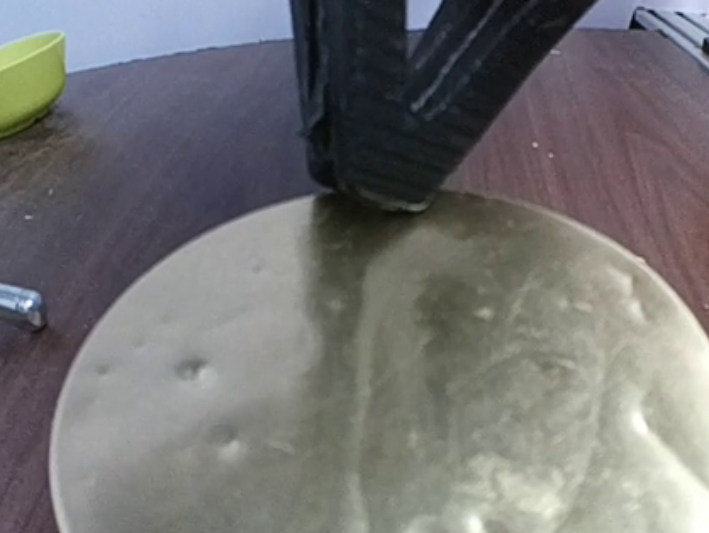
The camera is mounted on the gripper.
Distance of the spot at pixel column 606, row 185 from the lens (millimeters)? 214
From where this photo was taken, how far away is the spot at pixel column 458, row 408 (millimeters)? 61
Which is farther away in this picture, the spot at pixel column 468, row 73 or the spot at pixel column 109, row 260? spot at pixel column 109, row 260
